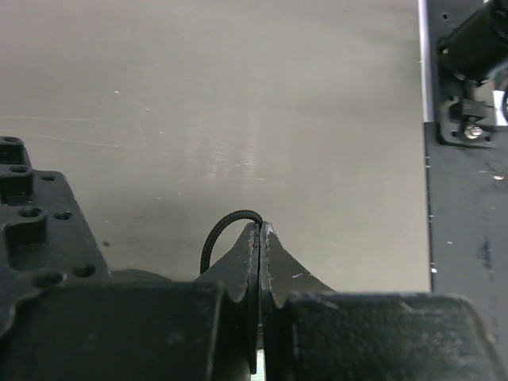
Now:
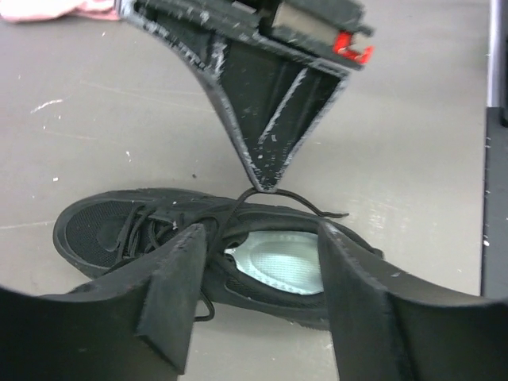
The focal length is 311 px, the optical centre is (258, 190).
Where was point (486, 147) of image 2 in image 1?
[427, 167]
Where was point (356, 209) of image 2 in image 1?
[313, 255]
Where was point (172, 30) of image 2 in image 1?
moved
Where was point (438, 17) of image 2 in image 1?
[372, 14]
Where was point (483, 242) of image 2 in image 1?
[431, 269]
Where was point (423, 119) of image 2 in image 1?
[369, 140]
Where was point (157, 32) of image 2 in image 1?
moved
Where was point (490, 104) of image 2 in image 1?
[426, 119]
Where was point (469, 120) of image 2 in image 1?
[410, 138]
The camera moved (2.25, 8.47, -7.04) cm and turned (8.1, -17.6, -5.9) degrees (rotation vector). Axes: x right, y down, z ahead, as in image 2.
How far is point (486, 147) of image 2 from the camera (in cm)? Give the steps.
In image 1: (427, 167)
Lens distortion: small
With the camera's turn undone = (427, 167) rotated by (-8.1, 17.6, 5.9) degrees = (582, 239)
Disparity in x = 582 - 486 = 96 px
Pixels from centre = 582 - 258 = 324 px
Depth = (focal length · move right - pixels from centre · move ahead) / disparity = (311 · 2.25 - 324 · (-7.04)) / 96 = (699.75 - (-2280.96)) / 96 = 2980.71 / 96 = 31.0 cm
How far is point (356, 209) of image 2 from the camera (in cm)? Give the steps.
In image 1: (313, 255)
Lens distortion: small
With the camera's turn undone = (313, 255) rotated by (-8.1, 17.6, 5.9) degrees = (415, 325)
Disparity in y = 325 - 209 = 116 px
Pixels from centre = 325 - 190 = 135 px
Depth = (focal length · move down - pixels from centre · move ahead) / disparity = (311 · 8.47 - 135 · (-7.04)) / 116 = (2634.17 - (-950.4)) / 116 = 3584.57 / 116 = 30.9 cm
